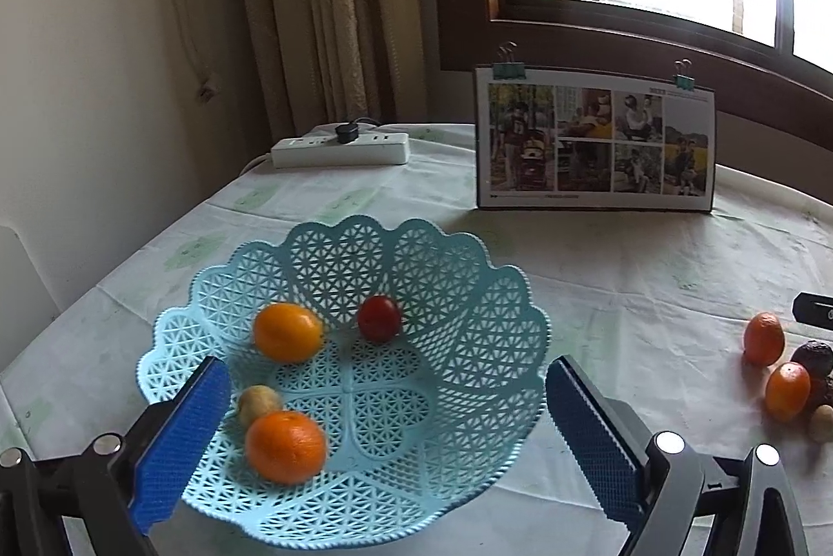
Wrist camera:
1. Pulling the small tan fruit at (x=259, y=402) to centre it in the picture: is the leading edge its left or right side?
Right.
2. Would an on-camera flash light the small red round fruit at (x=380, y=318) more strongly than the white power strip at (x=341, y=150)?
Yes.
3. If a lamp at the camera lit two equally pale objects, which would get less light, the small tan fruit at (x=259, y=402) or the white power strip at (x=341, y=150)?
The white power strip.
